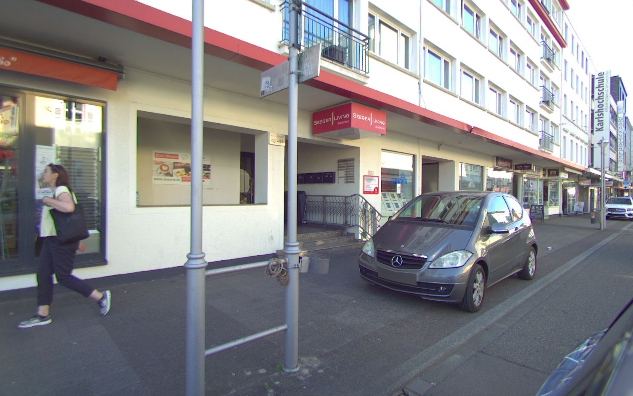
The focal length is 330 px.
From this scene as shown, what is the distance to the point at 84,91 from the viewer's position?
15.7 feet

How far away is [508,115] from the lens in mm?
17013

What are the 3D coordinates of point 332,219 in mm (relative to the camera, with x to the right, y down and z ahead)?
(598, 736, 9812)

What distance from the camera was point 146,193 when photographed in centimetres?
722

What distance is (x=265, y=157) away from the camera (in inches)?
277

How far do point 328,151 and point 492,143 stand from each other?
707 centimetres

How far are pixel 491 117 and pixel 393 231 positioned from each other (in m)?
13.3

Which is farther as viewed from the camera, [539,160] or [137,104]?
[539,160]

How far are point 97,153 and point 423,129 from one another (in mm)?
8485

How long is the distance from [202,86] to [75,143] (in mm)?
3880

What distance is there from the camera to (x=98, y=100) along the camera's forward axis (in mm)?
4956

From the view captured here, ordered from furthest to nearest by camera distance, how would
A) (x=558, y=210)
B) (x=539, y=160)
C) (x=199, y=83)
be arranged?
(x=558, y=210), (x=539, y=160), (x=199, y=83)

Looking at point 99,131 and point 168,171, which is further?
point 168,171

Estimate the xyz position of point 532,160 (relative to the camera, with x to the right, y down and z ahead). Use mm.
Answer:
(12726, -1866, 18938)

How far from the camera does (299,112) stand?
9.10 ft

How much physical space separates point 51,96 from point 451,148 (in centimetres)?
1214

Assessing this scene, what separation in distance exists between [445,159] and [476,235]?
9.59 meters

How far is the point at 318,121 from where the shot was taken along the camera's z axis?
24.6ft

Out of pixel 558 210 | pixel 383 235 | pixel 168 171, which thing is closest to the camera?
pixel 383 235

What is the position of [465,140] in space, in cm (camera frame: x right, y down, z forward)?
(566, -190, 1212)

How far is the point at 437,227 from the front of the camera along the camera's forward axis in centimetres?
467

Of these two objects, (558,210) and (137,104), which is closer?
(137,104)

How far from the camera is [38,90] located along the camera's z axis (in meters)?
4.46
